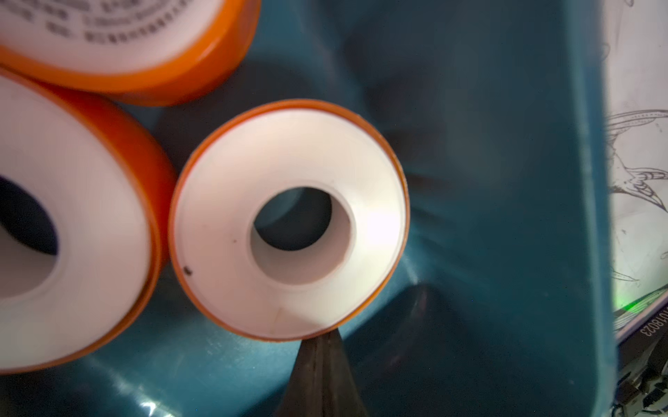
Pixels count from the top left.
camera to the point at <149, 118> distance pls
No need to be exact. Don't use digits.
Seven centimetres
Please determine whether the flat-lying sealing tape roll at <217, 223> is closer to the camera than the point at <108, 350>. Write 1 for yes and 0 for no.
1
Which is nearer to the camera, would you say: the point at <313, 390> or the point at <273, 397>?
The point at <313, 390>
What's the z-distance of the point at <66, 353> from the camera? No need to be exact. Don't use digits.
Six centimetres
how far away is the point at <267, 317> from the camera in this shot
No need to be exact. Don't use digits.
Seven centimetres
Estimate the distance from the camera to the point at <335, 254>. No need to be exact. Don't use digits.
Eight centimetres
